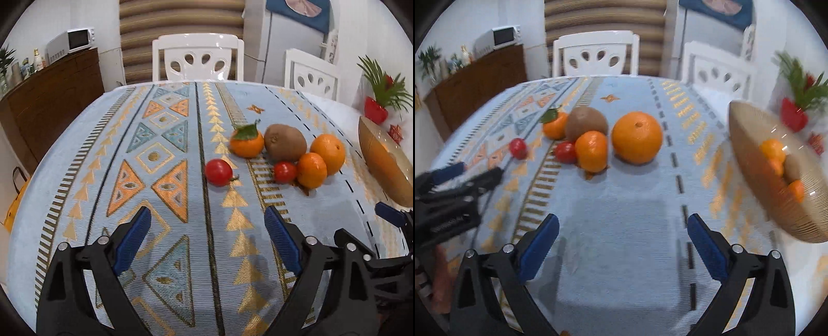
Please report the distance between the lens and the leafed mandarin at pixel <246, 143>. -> 192 millimeters.
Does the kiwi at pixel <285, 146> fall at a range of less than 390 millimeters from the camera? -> yes
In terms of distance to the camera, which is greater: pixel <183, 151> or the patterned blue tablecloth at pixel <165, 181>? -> That would be pixel <183, 151>.
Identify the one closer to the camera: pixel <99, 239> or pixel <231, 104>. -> Pixel <99, 239> is closer.
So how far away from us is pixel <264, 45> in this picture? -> The depth is 810 millimeters.
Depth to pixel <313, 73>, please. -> Approximately 518 millimeters.
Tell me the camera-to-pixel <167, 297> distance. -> Roughly 95 millimeters.
